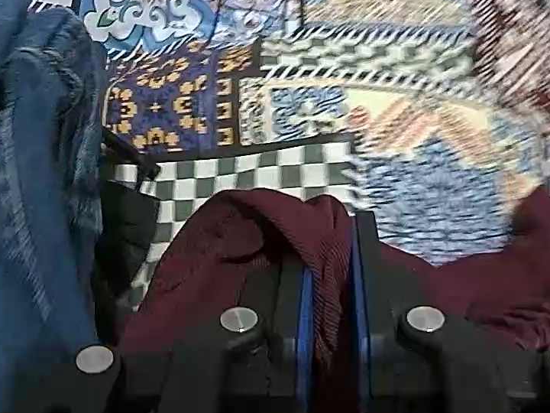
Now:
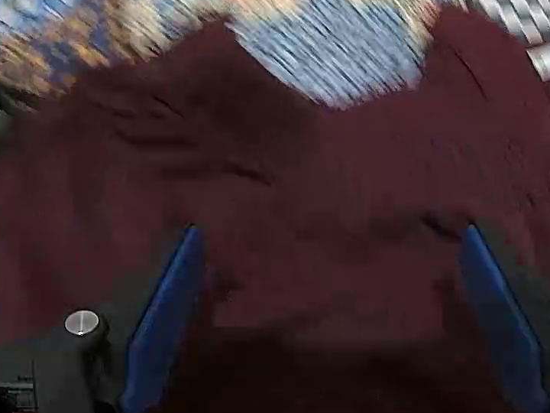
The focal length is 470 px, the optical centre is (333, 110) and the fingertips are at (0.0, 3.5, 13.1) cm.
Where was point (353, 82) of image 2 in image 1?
[447, 244]
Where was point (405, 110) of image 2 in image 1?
[487, 280]
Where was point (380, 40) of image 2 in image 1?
[474, 207]
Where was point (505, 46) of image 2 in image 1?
out of view
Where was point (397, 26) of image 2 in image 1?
[490, 196]
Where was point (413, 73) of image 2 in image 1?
[499, 247]
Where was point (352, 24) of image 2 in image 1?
[453, 184]
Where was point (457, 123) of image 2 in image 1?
[533, 306]
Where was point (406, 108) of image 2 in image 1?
[488, 278]
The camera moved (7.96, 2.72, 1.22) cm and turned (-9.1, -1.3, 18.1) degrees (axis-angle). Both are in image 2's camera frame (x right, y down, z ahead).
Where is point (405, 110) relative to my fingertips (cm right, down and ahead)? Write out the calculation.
Same point in image 1: (487, 280)
Lens distortion: too large to triangulate
Depth by eye ~ 23.5 cm
Right of the camera = (x - centre x) * depth / focal length = (405 - 333) * 23.5 / 470 = 3.6 cm
Down from the camera = (y - centre y) * depth / focal length = (110 - 110) * 23.5 / 470 = 0.0 cm
Offset = (right, down, depth) - fingertips = (3.6, 0.0, 23.5) - (0.0, 3.5, 13.1) = (3.6, -3.5, 10.4) cm
Is that point where the fingertips would close? no
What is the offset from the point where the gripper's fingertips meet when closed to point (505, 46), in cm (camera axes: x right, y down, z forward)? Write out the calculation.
Same point in image 1: out of view, so can't triangulate
Depth by eye ~ 25.1 cm
Right of the camera ~ 9.7 cm
Down from the camera ~ -3.6 cm
Offset = (right, down, depth) - fingertips = (9.7, -3.6, 25.1) - (0.0, 3.5, 13.1) = (9.7, -7.1, 12.0) cm
Is that point where the fingertips would close? no
